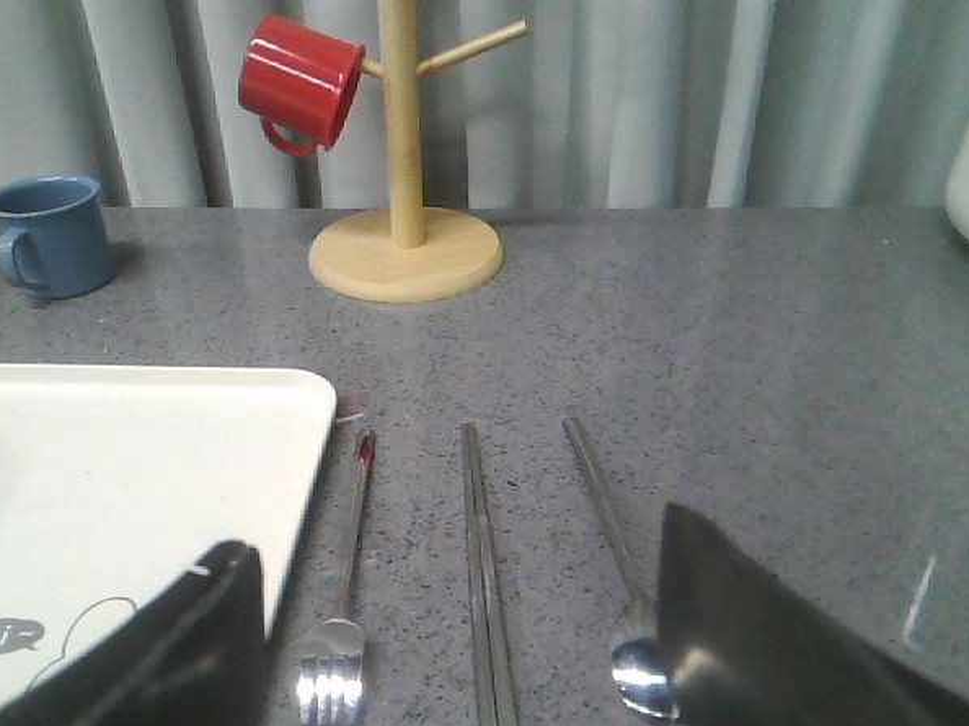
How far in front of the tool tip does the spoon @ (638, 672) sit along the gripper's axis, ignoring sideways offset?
Estimated 156 mm.

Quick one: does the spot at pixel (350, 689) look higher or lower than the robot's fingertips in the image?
In the image, the spot at pixel (350, 689) appears lower than the robot's fingertips.

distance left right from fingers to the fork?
It comes to 50 mm left.

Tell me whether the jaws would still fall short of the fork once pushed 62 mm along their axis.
Yes.

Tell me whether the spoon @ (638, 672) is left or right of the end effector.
Right.

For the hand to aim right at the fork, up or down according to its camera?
Shift down, then it points at the fork.

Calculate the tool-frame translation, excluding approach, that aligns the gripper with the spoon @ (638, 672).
You'd move 69 mm right and 148 mm down.

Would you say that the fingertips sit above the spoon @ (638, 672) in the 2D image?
Yes.

